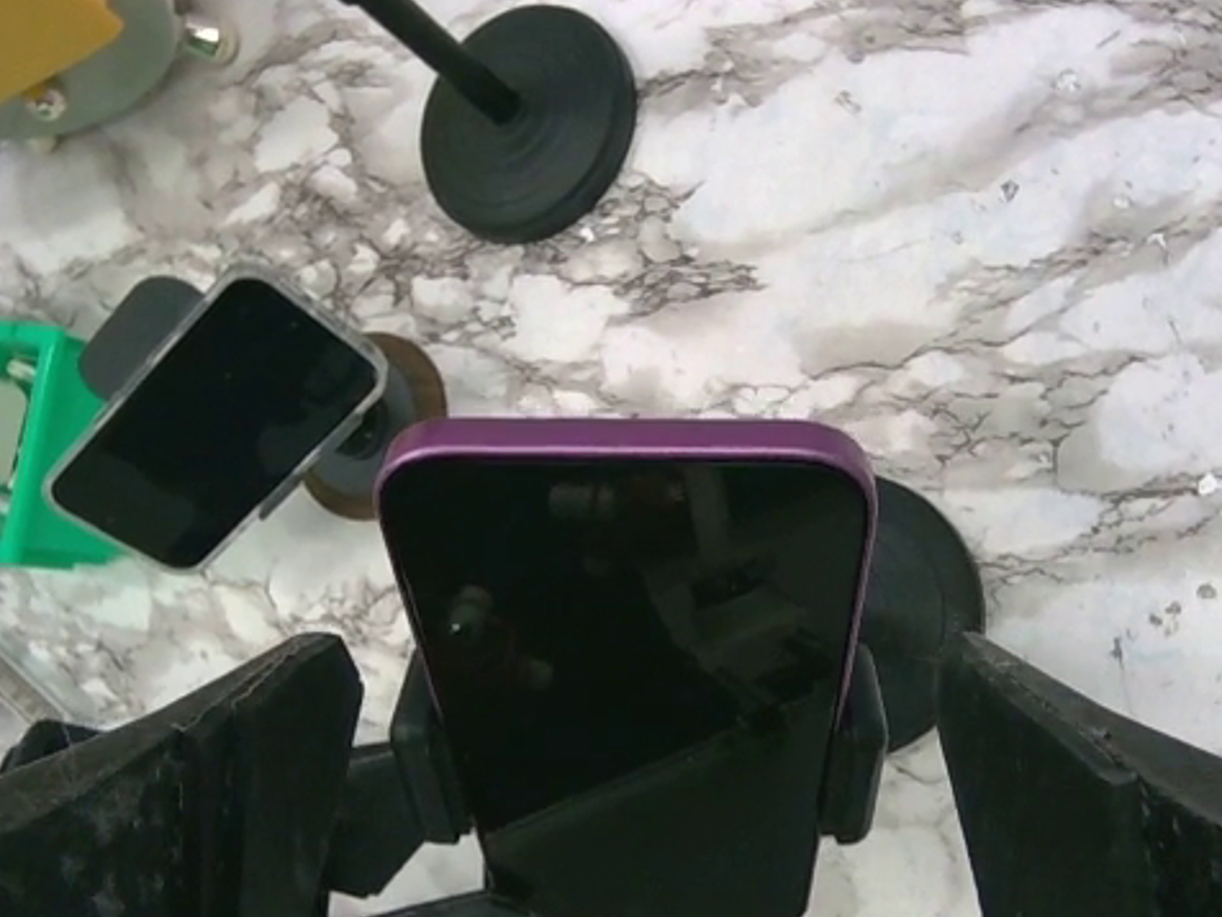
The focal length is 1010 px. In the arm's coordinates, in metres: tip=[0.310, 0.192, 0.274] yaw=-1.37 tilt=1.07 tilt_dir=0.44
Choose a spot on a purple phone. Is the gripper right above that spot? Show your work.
Purple phone: at (622, 612)
Going straight down, the gripper lands at: (676, 662)
Error right in the image ~ -0.004 m
Error up in the image ~ 0.008 m
Image right, in the arm's axes = (cos(yaw), sin(yaw)) = (cos(-1.37), sin(-1.37)) = (0.199, -0.980)
Image up, in the arm's axes = (-sin(yaw), cos(yaw)) = (0.980, 0.199)
Move = error right * image right + error up * image up = -0.004 * (0.199, -0.980) + 0.008 * (0.980, 0.199) = (0.007, 0.006) m
Goal = tip + move = (0.310, 0.192) + (0.007, 0.006) = (0.317, 0.198) m
Length of the move = sqrt(0.007**2 + 0.006**2) = 0.009 m
Lined up (within 0.02 m)? 0.009 < 0.02, so yes
